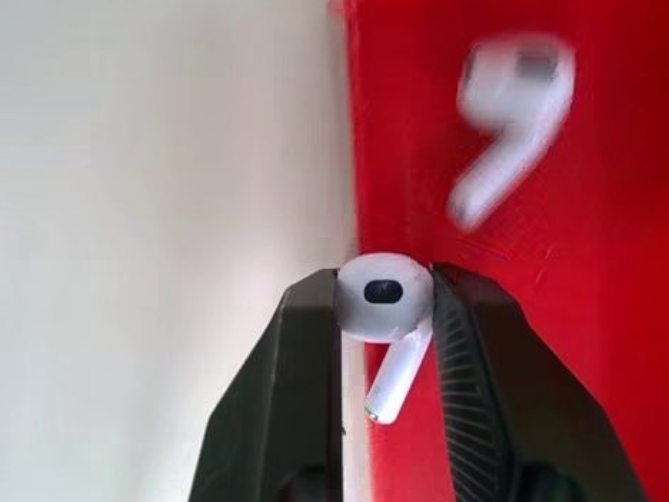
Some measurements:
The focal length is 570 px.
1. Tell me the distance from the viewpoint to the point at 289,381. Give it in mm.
~69 mm
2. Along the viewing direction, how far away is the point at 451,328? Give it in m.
~0.08 m
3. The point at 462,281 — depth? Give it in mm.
~87 mm
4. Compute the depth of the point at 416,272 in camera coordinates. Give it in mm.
~100 mm
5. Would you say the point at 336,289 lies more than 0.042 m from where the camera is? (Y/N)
Y
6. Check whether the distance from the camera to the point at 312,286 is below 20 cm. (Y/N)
Y
